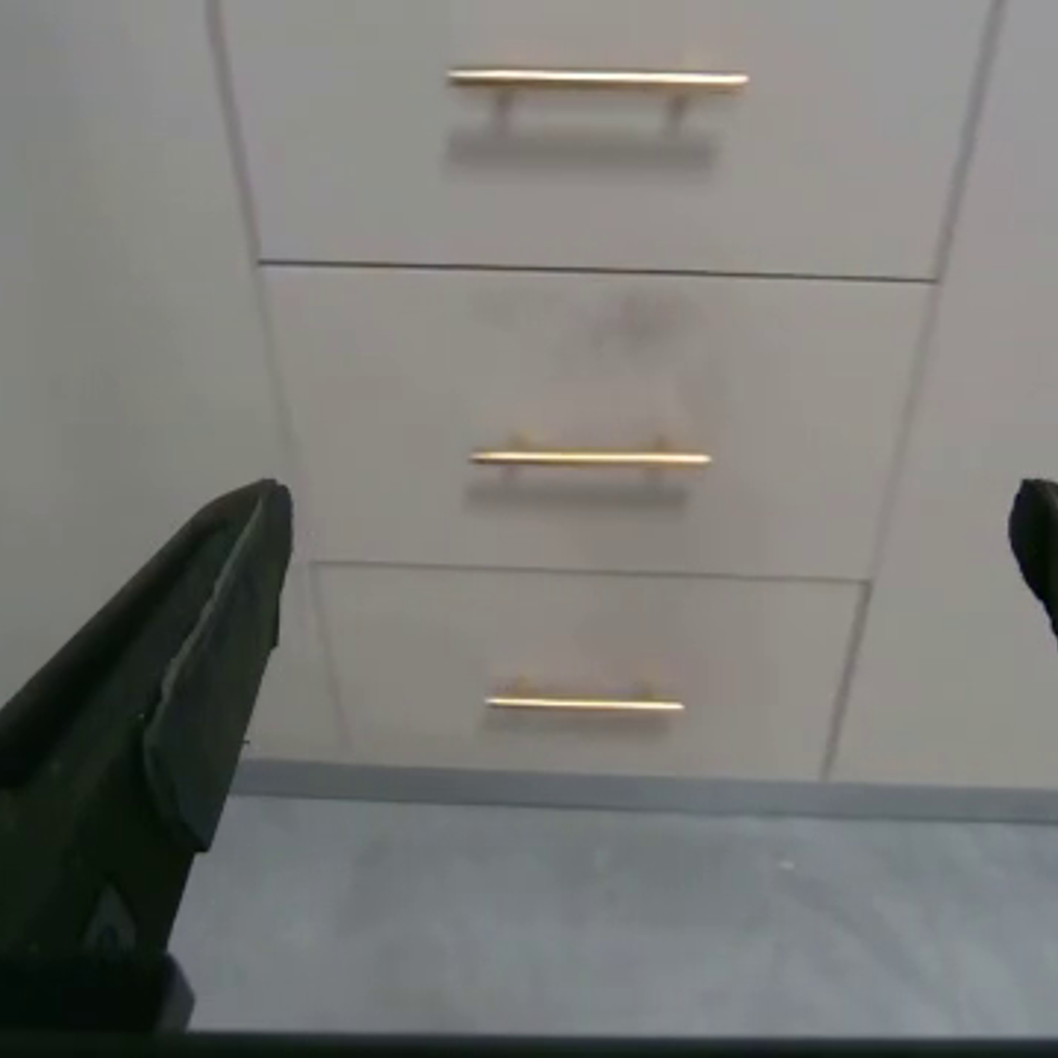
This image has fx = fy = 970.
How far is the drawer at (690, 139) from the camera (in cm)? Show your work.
Real span ≈ 38.4 cm
Edge pixels: (245, 139), (959, 139)
Span in the image = 959 − 245 = 714 px
Distance = focal length × real span / span in the image = 970 × 38.4 / 714 = 52.2 cm
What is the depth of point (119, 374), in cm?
61.1
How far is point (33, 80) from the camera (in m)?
0.50
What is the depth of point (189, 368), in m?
0.60
